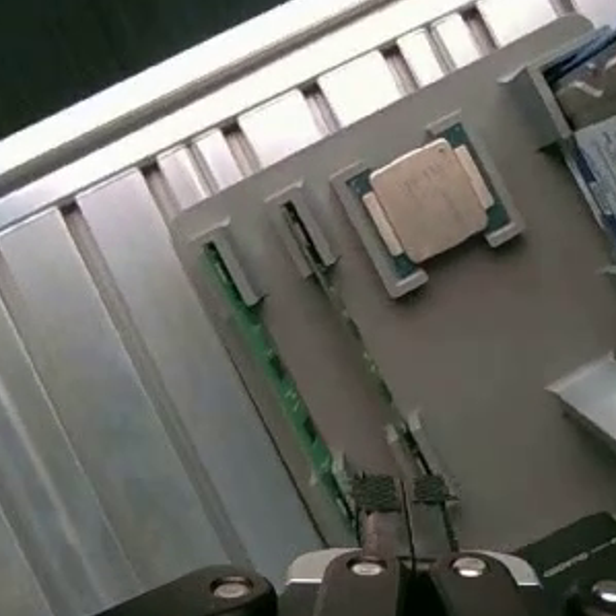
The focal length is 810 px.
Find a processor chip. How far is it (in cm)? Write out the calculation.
Location: (429, 202)
Edges: (377, 226), (480, 174)
Apparent size = sqrt((480 - 377)**2 + (226 - 174)**2) = 115 px
True size ~ 4.9 cm
Distance from the camera = focal length * true size / apparent size = 810 * 4.9 / 115 = 34.5 cm
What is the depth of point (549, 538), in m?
0.323
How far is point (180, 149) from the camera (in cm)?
36.3
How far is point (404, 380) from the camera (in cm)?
35.1
